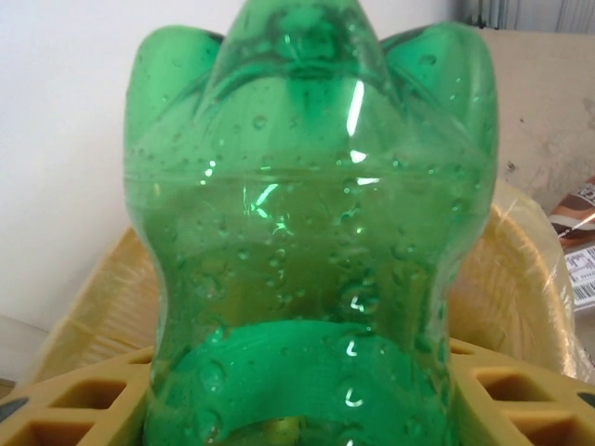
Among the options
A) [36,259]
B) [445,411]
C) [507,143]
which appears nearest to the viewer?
[445,411]

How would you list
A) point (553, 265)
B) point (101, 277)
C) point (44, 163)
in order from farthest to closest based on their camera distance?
point (44, 163) → point (101, 277) → point (553, 265)

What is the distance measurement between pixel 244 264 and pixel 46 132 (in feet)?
1.22

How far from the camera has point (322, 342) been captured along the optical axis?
2.37 inches

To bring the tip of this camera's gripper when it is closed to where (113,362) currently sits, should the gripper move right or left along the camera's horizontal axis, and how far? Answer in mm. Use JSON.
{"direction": "left", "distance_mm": 40}

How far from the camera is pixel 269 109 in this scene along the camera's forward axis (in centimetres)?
6.7

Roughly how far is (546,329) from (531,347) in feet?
0.03

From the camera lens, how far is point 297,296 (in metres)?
0.07

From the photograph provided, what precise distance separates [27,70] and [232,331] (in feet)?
1.21

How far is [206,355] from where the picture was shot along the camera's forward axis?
61 mm

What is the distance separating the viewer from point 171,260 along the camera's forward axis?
6.9 cm

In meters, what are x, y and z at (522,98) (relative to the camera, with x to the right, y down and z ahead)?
(0.363, -0.194, 0.571)

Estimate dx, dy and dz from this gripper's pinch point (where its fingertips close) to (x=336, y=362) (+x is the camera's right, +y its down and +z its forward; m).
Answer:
(0.006, -0.011, -0.035)

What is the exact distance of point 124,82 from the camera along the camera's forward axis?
1.228 feet

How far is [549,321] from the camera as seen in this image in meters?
0.13

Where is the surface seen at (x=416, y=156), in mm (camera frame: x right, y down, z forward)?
(24, -12, 70)

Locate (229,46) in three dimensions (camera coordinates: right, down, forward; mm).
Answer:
(-13, -34, 71)

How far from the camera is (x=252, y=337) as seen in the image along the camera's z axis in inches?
2.42

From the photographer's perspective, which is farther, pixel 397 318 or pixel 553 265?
pixel 553 265

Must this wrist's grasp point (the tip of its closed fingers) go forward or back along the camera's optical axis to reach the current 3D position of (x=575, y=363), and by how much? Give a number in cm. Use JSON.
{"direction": "forward", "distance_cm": 2.6}

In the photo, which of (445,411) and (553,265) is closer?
(445,411)

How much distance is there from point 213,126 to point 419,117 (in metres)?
0.04

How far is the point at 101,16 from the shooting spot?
0.34 meters

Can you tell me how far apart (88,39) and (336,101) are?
0.37 meters

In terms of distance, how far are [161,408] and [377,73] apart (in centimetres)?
7.2

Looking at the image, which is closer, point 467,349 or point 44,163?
point 467,349

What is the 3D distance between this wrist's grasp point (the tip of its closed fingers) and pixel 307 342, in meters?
0.04
